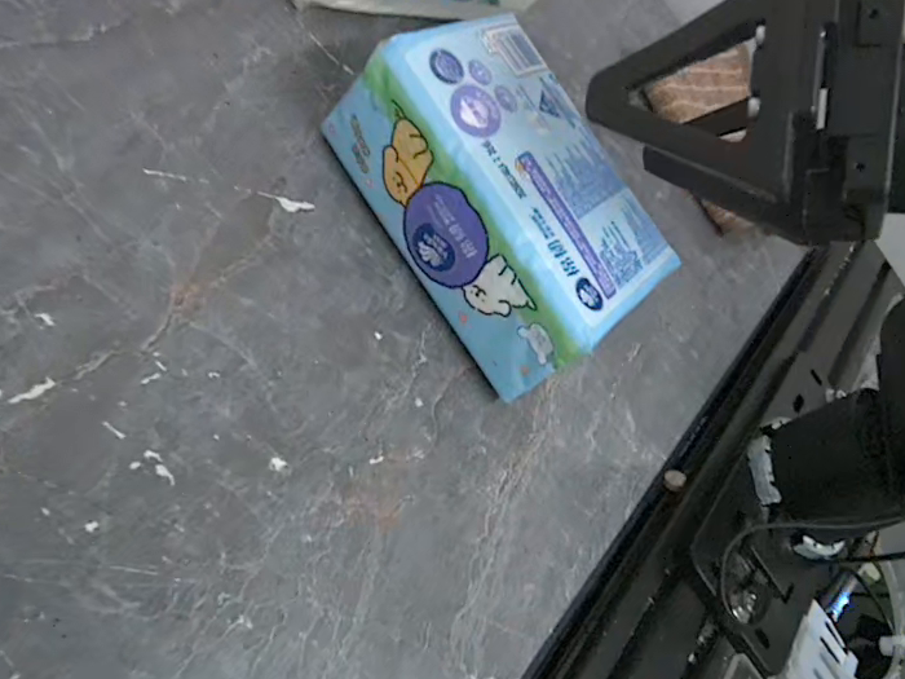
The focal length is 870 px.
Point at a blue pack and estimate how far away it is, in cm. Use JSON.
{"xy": [517, 223], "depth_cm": 33.4}
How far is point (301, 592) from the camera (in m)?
0.28
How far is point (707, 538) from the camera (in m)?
0.41
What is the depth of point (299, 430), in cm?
30.7
